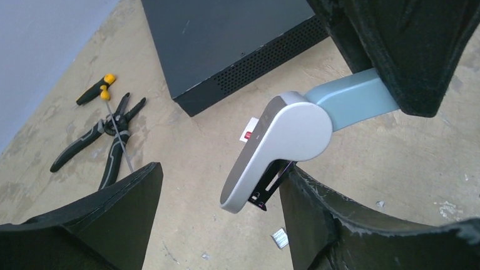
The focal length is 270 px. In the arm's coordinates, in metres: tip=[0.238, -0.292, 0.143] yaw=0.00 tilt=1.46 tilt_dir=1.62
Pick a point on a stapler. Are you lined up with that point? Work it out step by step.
Stapler: at (301, 119)
Spot straight below the gripper: (280, 224)
Offset right in the picture ≈ 0.051 m
Offset up in the picture ≈ -0.003 m
Picture right, in the arm's axes = (cos(yaw), sin(yaw)) = (cos(0.00), sin(0.00)) = (1.000, 0.000)
Picture up, in the arm's axes = (-sin(yaw), cos(yaw)) = (0.000, 1.000)
Move = offset right × picture right + offset up × picture up = 0.051 × (1.000, 0.000) + (-0.003) × (0.000, 1.000) = (0.051, -0.003) m
New position = tip + move = (0.238, -0.292) + (0.051, -0.003) = (0.289, -0.295) m
Distance to move = √(0.051² + (-0.003)²) = 0.051 m
Lined up (within 0.02 m)? 0.051 ≥ 0.02, so no
